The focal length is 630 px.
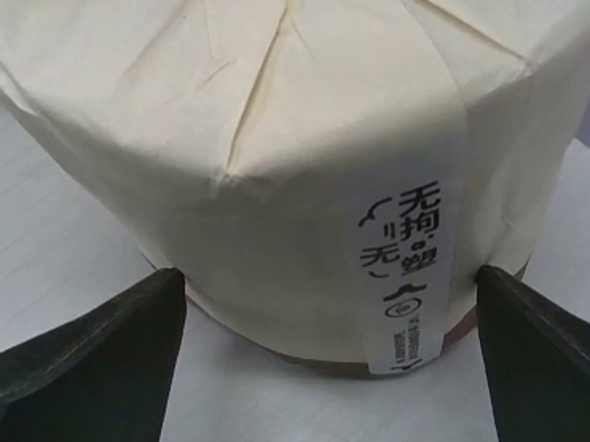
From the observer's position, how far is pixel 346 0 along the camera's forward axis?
0.088 m

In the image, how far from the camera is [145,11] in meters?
0.094

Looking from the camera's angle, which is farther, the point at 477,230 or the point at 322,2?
the point at 477,230

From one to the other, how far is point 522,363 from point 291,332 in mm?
50

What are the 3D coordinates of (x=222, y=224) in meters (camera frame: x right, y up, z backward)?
(-0.011, 0.000, -0.096)

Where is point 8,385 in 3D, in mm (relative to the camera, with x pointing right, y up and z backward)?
(-36, -20, -81)

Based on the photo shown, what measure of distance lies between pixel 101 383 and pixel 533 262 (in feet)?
0.442

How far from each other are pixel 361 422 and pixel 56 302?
0.100 metres

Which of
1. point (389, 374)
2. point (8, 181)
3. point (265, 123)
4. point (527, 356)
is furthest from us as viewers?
point (8, 181)

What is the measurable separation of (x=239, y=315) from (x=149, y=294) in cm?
2.4

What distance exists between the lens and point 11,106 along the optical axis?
9.6cm

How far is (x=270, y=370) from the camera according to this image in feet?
0.590

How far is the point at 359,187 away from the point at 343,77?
16mm

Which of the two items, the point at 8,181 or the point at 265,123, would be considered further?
the point at 8,181

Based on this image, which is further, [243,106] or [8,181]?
[8,181]

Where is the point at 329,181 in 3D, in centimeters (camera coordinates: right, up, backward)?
(0.5, 0.5, -8.5)

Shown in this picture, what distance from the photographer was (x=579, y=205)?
7.61 inches

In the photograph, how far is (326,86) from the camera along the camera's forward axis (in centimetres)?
8.3

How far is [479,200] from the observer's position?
0.346 feet

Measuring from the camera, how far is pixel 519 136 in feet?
0.310

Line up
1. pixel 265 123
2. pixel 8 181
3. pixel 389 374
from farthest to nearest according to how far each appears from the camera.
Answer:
pixel 8 181 > pixel 389 374 > pixel 265 123

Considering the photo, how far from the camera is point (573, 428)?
0.087m
